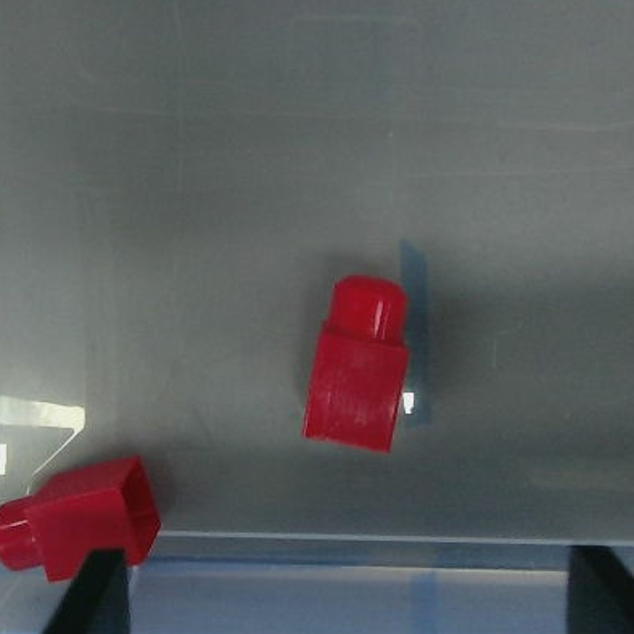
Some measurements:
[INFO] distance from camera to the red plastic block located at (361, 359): 25.2 centimeters.
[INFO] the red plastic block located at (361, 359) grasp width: 3.0 centimeters.
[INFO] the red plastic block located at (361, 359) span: 5.8 centimeters.
